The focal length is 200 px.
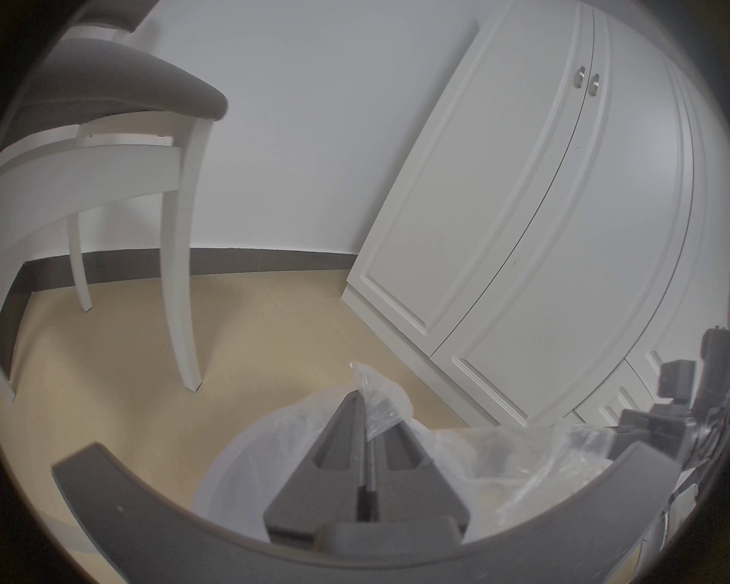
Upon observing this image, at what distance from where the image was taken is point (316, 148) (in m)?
0.53

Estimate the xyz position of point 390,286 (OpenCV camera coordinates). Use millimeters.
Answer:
(83, -21, 619)

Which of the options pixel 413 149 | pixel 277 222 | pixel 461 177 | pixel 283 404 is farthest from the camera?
pixel 277 222

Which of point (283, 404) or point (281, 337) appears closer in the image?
point (283, 404)

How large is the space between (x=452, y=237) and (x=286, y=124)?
55.5cm

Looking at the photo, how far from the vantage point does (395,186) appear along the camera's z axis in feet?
1.86

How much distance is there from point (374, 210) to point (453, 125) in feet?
1.72

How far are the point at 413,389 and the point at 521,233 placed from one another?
51.1 cm

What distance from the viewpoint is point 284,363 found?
16.96 inches

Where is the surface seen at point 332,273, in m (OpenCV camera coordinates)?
(-0.152, -0.090, 0.934)

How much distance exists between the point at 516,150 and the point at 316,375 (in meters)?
0.75

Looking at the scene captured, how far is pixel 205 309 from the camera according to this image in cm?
43.0

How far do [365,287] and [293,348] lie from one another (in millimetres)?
316

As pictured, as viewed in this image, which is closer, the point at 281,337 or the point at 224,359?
the point at 224,359

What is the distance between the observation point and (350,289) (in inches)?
29.08

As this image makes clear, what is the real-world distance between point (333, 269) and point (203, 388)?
30.24 inches

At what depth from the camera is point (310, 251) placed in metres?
0.80

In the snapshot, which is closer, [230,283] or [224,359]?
[224,359]

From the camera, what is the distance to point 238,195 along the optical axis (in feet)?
1.53

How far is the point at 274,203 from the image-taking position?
0.56 metres

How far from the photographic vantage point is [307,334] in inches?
21.39

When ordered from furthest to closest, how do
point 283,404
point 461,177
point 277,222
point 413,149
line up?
point 277,222 → point 413,149 → point 461,177 → point 283,404

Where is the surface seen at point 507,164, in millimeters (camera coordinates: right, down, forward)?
(355, -318, 364)
